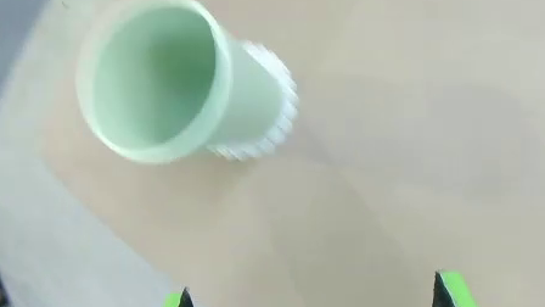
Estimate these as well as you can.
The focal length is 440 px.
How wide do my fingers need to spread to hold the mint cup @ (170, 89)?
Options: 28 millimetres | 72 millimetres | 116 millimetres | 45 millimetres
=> 72 millimetres
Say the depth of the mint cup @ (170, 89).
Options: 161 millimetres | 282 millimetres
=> 282 millimetres
